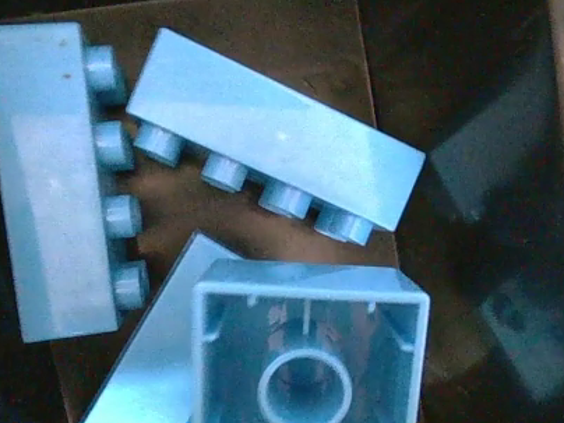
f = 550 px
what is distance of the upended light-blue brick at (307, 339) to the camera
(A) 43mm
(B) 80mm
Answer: B
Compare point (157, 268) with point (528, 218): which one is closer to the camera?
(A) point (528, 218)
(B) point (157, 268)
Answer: A
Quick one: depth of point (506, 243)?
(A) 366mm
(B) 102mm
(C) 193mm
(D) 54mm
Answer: B
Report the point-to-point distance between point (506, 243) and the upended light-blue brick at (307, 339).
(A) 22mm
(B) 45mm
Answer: B
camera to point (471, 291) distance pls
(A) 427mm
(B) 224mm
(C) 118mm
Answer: C
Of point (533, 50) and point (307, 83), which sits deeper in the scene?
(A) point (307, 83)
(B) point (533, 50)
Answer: A
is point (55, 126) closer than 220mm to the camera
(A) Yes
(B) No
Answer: A
